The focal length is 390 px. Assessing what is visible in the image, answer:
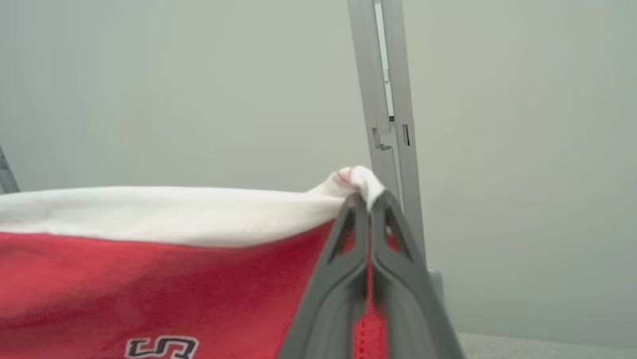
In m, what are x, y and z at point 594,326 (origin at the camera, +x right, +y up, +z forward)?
(0.437, -0.234, 0.582)

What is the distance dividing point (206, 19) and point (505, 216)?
1.909ft

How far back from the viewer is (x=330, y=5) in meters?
0.575

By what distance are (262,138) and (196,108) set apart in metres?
0.141

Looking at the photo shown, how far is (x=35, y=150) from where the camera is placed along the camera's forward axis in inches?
38.60

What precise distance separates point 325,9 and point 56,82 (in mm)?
636

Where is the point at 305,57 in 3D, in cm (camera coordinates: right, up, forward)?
(-1.8, 19.1, 62.0)

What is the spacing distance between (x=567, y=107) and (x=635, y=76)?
8.5 cm

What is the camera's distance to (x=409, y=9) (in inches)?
21.31

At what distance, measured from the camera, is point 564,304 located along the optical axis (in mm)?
592

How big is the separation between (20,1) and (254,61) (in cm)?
55.9

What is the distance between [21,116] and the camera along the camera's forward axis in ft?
3.145

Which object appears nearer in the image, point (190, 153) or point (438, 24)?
point (438, 24)

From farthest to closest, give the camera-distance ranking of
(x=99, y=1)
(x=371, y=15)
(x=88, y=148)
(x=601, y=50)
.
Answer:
1. (x=88, y=148)
2. (x=99, y=1)
3. (x=371, y=15)
4. (x=601, y=50)

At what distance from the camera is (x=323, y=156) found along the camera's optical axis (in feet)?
2.199

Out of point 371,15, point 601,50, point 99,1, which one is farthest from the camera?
point 99,1

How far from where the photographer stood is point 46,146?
37.73 inches

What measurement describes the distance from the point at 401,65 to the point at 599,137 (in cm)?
29.1

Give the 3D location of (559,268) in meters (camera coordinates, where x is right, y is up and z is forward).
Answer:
(0.373, -0.139, 0.577)

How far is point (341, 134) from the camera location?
2.109 ft

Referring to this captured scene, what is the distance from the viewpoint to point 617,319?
0.563m

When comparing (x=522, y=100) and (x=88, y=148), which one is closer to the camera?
(x=522, y=100)

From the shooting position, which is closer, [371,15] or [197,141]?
[371,15]
